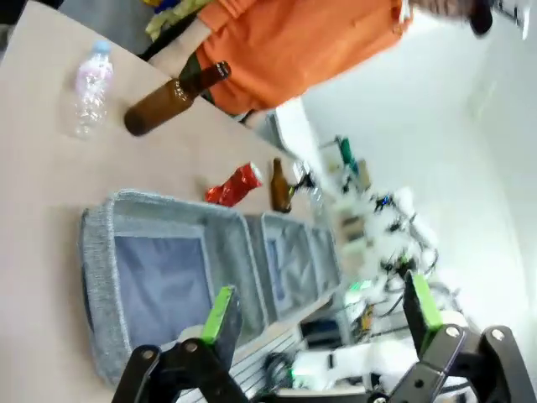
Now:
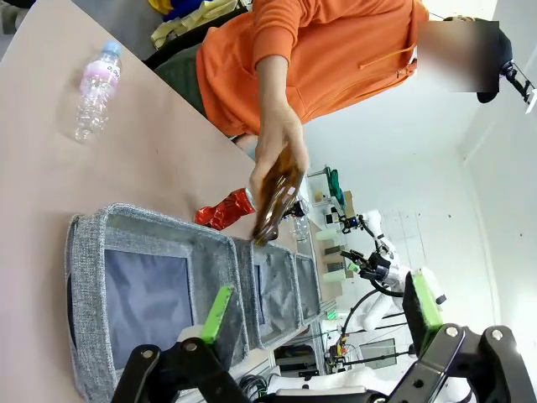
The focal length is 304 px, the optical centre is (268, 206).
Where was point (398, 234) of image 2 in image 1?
[417, 201]
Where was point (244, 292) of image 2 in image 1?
[259, 266]
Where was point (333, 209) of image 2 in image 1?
[349, 178]
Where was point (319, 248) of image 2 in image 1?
[337, 219]
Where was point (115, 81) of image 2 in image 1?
[108, 76]
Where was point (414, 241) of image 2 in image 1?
[432, 205]
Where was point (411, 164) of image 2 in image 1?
[422, 128]
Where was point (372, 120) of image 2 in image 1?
[378, 87]
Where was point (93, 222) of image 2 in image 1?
[101, 210]
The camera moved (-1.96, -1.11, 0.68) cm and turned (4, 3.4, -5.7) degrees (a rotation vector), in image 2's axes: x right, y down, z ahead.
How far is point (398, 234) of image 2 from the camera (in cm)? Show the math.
Match in image 1: (417, 201)
Lens distortion: too large to triangulate
Depth ~ 335.0 cm
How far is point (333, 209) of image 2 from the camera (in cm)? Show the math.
Match in image 1: (349, 178)
Lens distortion: small
Without the rotation = (349, 178) rotated by (-4, -3.4, 5.7) degrees = (331, 207)
Shift in x = 331 - 333 = -2 px, too small to triangulate
Depth ~ 286.5 cm
